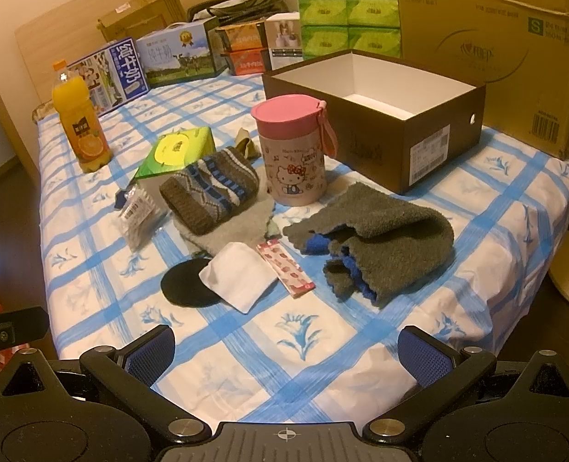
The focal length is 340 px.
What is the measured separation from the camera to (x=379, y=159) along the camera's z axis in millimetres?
477

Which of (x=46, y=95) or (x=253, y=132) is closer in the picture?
(x=253, y=132)

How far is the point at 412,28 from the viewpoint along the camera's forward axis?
61.5 cm

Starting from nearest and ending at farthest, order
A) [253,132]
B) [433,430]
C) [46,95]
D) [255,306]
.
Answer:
[433,430], [255,306], [253,132], [46,95]

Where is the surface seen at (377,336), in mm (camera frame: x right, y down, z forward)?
(94, 105, 327)

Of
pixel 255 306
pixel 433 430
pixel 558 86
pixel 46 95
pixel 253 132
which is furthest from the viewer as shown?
pixel 46 95

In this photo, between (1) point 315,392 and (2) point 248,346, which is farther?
(2) point 248,346

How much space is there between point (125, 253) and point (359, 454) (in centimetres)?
50.0

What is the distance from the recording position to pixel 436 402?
0.202 ft

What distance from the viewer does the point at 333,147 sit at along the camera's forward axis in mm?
461

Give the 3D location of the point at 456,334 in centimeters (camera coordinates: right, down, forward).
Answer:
(18.3, 10.8, 32.0)

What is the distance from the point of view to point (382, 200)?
1.379 feet

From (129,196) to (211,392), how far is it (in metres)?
0.319

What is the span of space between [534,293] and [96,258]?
2.371 ft

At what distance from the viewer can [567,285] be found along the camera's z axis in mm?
773

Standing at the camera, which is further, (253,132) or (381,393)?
(253,132)

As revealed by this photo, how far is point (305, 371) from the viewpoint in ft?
1.021

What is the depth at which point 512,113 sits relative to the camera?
1.748 ft

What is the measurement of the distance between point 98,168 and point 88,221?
0.730 ft

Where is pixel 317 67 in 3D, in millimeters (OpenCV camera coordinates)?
(71, -357, 686)

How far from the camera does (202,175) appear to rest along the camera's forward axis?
468mm

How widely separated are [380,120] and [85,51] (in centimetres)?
178.3

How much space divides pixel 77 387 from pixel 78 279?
45.6cm
